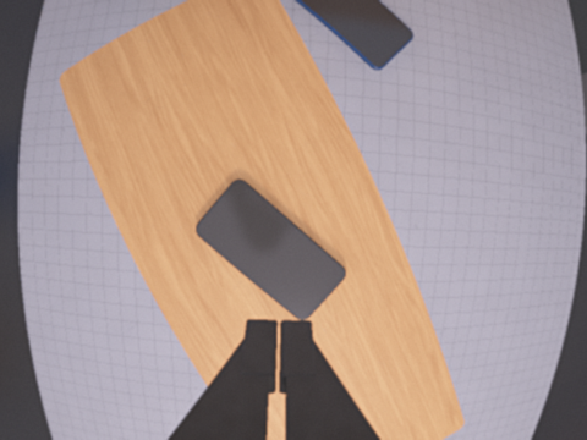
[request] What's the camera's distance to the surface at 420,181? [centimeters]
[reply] 39.1 cm.
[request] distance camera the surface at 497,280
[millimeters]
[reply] 410 mm.
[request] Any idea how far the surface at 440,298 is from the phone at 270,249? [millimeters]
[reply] 217 mm.
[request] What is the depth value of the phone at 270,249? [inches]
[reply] 14.8 in.
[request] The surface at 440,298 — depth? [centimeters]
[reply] 40.5 cm.
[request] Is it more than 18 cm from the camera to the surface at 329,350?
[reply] Yes.
